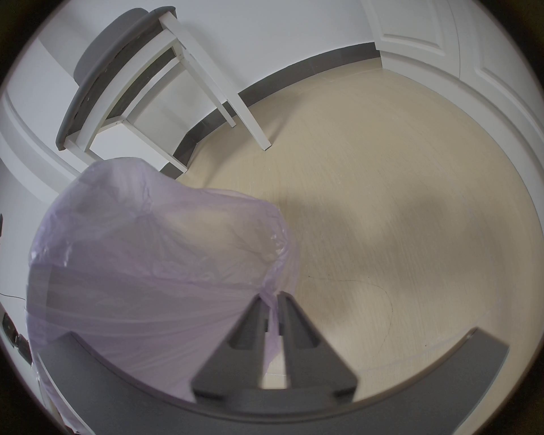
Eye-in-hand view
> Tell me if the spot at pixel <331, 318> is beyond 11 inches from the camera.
No.
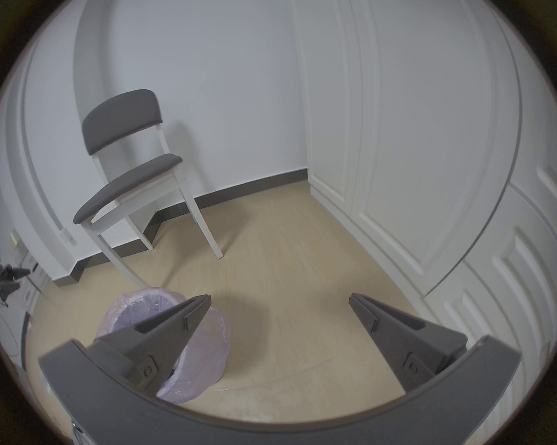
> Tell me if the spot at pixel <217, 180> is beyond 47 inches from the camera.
No.
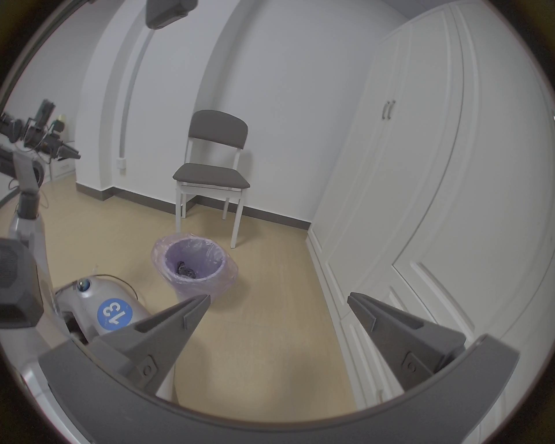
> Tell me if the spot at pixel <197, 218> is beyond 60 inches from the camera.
No.
